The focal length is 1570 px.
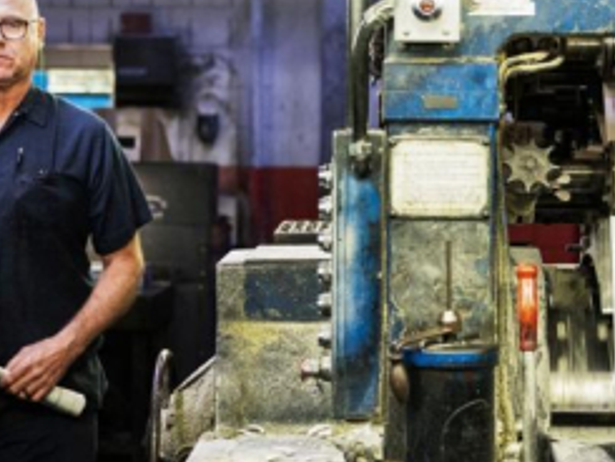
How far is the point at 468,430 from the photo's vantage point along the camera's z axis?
2.65m

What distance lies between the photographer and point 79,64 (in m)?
12.2

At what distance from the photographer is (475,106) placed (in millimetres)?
2717

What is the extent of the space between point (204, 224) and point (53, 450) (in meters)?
4.33

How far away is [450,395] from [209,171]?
541cm

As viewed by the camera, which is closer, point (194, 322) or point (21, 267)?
point (21, 267)

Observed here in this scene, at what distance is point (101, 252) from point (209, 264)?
173 inches

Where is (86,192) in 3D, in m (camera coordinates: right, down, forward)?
(-0.53, -0.09, 3.79)

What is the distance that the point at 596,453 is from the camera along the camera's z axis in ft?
10.0

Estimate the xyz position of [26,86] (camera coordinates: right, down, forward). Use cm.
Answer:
(-69, -35, 384)

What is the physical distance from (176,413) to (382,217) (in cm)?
125

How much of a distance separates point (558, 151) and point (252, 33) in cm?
926

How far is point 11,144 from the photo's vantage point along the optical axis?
12.3 ft

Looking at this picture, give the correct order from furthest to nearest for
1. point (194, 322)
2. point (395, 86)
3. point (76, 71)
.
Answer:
1. point (76, 71)
2. point (194, 322)
3. point (395, 86)

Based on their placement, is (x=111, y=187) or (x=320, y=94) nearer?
(x=111, y=187)

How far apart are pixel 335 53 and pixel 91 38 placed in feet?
6.52

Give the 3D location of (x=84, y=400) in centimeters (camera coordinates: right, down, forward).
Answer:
(-52, 39, 369)

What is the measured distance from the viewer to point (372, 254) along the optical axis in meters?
2.95

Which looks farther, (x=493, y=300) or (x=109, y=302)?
(x=109, y=302)

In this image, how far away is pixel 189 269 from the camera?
7968 mm

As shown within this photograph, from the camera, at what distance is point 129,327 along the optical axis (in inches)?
271

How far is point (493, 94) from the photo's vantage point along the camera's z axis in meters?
2.72

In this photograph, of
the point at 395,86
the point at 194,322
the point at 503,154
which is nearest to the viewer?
the point at 395,86
